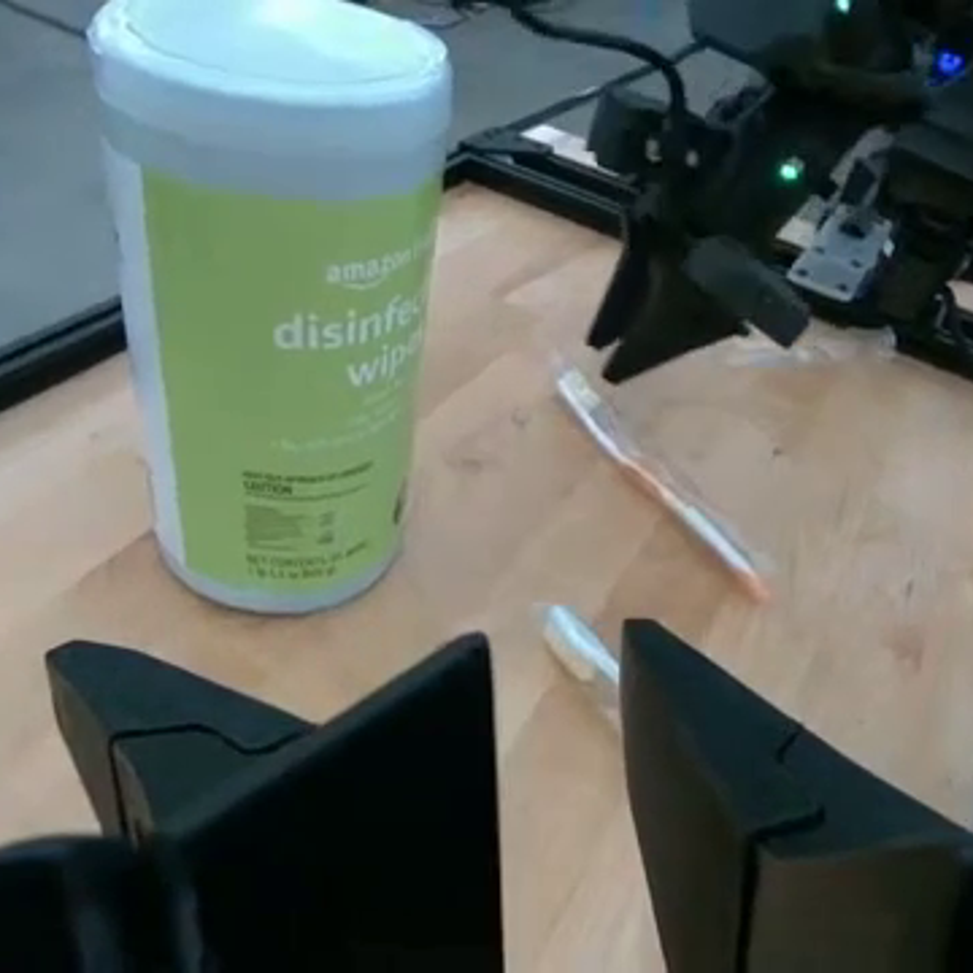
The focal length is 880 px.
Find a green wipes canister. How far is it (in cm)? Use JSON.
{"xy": [271, 95], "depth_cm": 23.0}
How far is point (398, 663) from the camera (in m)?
0.366
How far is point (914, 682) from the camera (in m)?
0.410
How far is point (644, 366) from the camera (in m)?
0.457
